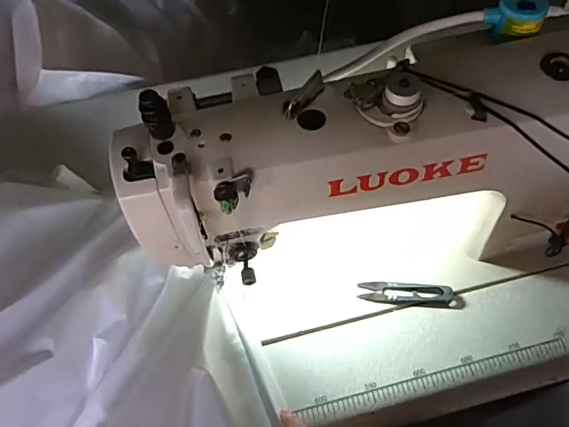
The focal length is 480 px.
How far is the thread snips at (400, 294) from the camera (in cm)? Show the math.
Opposite edges: (358, 288), (455, 294)
True size ≈ 10.3 cm
Apparent size = √((455 − 358)² + (294 − 288)²) = 97 px
Depth = focal length × true size ÷ apparent size = 480 × 10.3 ÷ 97 = 51.0 cm
